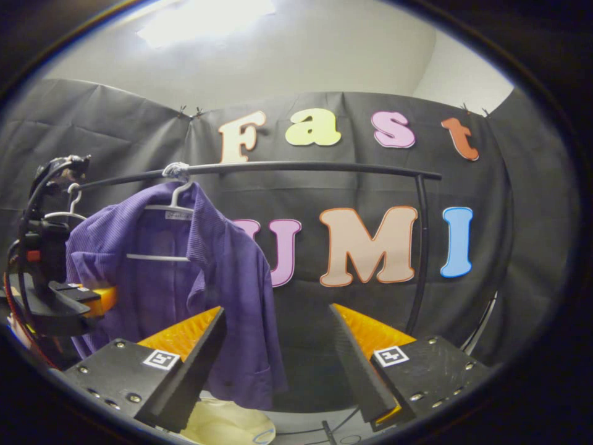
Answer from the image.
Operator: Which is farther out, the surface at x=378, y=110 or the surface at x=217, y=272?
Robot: The surface at x=378, y=110.
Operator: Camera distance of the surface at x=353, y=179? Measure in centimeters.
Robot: 67.5 cm.
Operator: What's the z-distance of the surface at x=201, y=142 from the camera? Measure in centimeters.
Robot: 92.2 cm.
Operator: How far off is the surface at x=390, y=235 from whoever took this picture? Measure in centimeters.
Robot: 60.4 cm.
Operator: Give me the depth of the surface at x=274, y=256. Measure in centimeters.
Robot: 69.9 cm.
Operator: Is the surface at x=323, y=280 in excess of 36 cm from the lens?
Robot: Yes.
